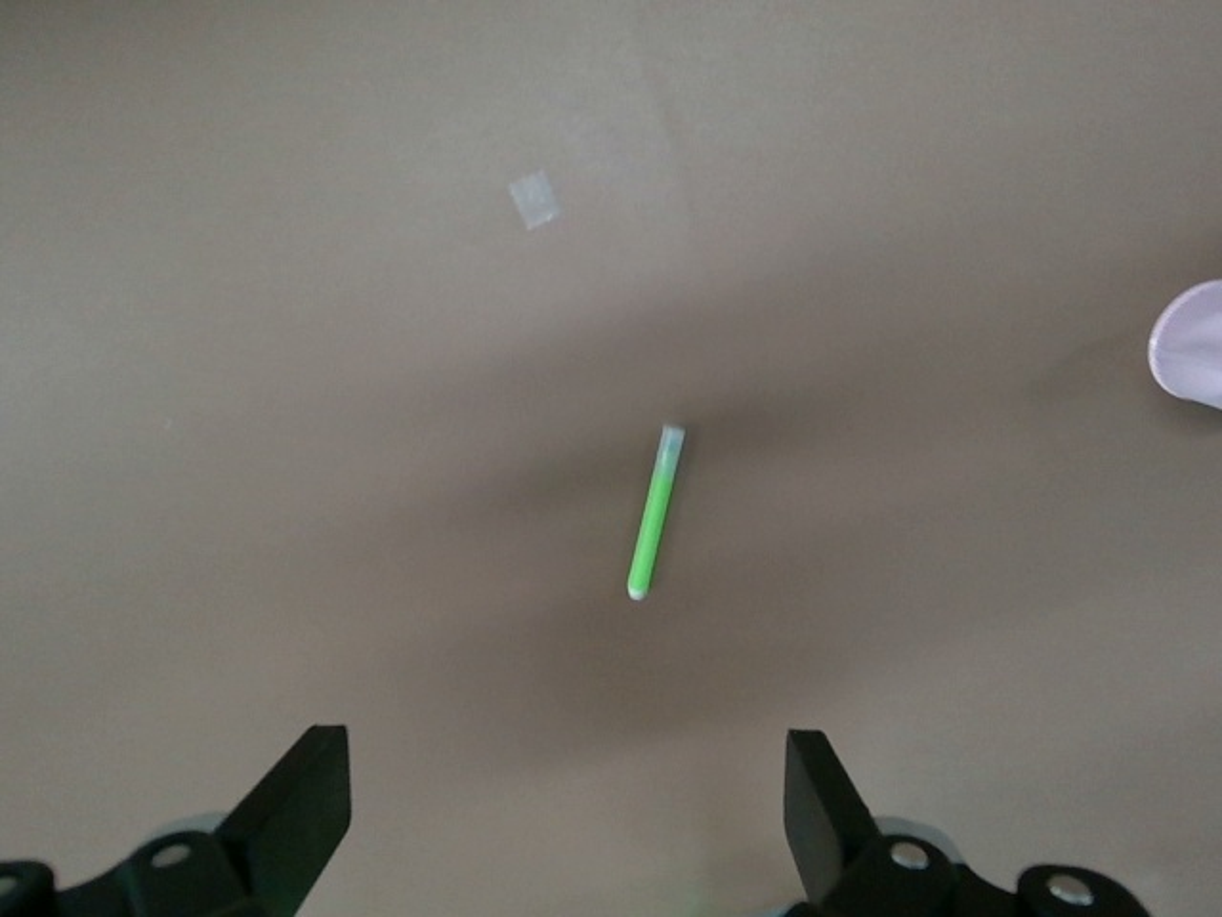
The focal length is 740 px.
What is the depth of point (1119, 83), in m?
0.449
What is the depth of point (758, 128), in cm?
45.8
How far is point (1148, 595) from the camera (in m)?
0.562
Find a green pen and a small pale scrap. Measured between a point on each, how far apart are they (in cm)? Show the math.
Green pen: at (673, 434), depth ≈ 51.6 cm
Small pale scrap: at (531, 191), depth ≈ 47.0 cm
Offset across the image ≈ 17.9 cm
Depth offset = 51.6 - 47.0 = 4.6 cm
Total distance = √(offset across the image² + depth offset²) = √(17.9² + 4.6²) = 18.5 cm
